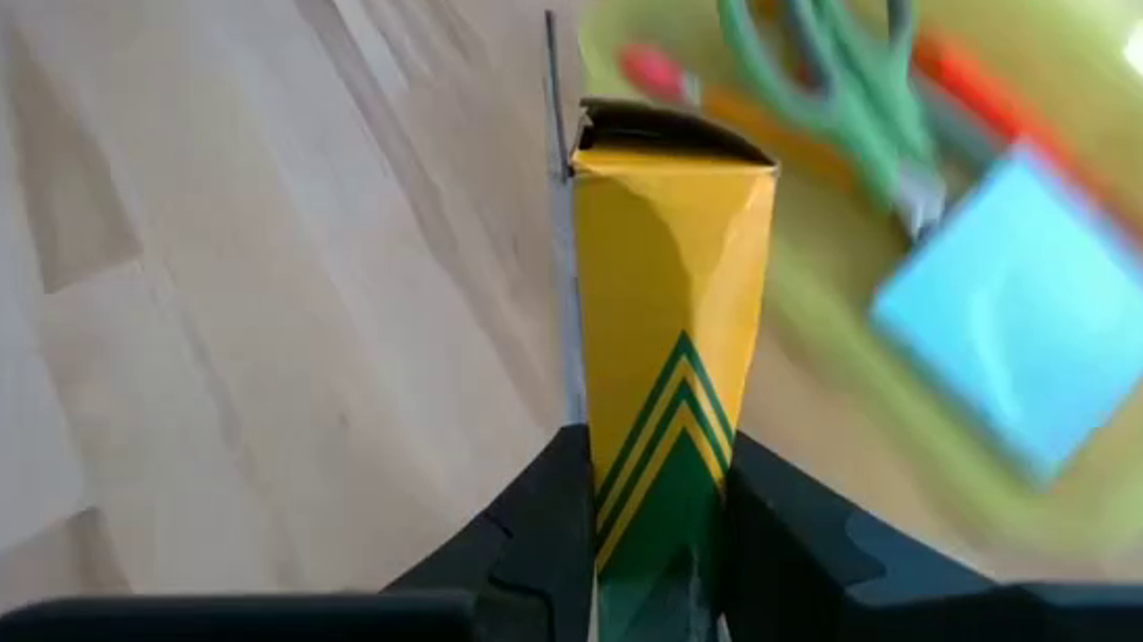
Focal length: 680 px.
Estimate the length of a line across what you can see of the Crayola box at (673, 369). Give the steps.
Actual size: about 6.2 cm
Endpoints: (673, 113), (673, 609)
Size in pixels = 609 - 113 = 496 px
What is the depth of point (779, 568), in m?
0.071
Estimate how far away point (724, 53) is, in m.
0.248
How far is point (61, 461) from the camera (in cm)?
20.0
